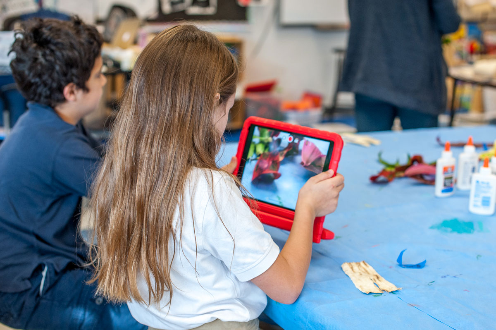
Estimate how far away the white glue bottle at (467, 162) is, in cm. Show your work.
Edge pixels: (470, 135), (465, 190)
Real size: about 16.1 cm
Size in pixels = sqrt((470 - 465)^2 + (190 - 135)^2) = 55 px
Focal length: about 440 px
Depth = focal length * real size / size in pixels = 440 * 16.1 / 55 = 128.8 cm
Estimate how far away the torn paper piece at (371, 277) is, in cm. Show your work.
Edge pixels: (341, 265), (401, 289)
Real size: about 11.8 cm
Size in pixels = sqrt((401 - 341)^2 + (289 - 265)^2) = 65 px
Depth = focal length * real size / size in pixels = 440 * 11.8 / 65 = 79.9 cm
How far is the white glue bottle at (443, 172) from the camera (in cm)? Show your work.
Edge pixels: (446, 141), (444, 197)
Real size: about 15.6 cm
Size in pixels = sqrt((446 - 444)^2 + (197 - 141)^2) = 56 px
Depth = focal length * real size / size in pixels = 440 * 15.6 / 56 = 122.6 cm
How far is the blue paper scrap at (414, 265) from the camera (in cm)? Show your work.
Edge pixels: (399, 253), (424, 267)
Real size: about 5.4 cm
Size in pixels = sqrt((424 - 399)^2 + (267 - 253)^2) = 29 px
Depth = focal length * real size / size in pixels = 440 * 5.4 / 29 = 81.9 cm
